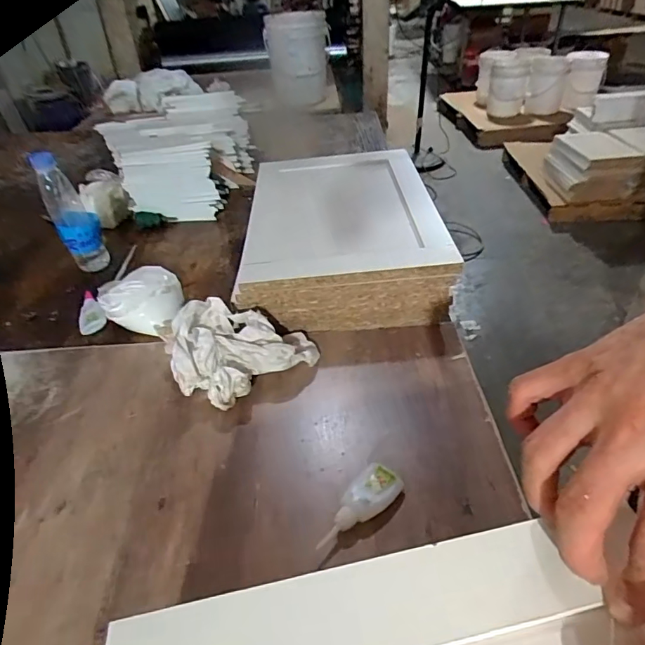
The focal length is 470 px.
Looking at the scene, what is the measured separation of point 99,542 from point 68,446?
131mm

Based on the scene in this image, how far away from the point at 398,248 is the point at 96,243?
60.5 cm

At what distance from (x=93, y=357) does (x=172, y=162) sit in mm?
416

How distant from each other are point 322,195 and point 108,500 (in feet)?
2.065

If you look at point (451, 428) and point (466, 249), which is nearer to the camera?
point (451, 428)

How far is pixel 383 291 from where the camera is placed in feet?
1.963

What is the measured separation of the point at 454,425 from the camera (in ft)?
1.631

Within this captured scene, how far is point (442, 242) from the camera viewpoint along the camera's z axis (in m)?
1.056

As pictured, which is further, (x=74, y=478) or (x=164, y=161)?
(x=164, y=161)

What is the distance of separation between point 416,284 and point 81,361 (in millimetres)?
448

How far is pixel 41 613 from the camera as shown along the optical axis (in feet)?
1.270

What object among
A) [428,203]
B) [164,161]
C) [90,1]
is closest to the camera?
[164,161]

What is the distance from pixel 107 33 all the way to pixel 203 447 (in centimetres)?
207.9

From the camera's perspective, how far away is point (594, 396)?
22.8cm

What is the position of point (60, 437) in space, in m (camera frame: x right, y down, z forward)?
(-0.292, 0.128, 0.521)

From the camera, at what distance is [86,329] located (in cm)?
66.5

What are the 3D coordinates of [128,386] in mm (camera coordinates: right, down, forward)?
(-240, 78, 577)

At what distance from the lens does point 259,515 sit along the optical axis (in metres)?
0.438

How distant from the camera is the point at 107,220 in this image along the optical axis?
35.51 inches

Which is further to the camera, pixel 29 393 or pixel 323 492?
pixel 29 393

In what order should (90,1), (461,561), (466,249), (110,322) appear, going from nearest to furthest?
1. (461,561)
2. (110,322)
3. (90,1)
4. (466,249)

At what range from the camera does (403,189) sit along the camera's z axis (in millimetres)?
954

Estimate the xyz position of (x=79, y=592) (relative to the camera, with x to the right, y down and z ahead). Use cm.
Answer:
(-20.4, 22.7, 39.3)
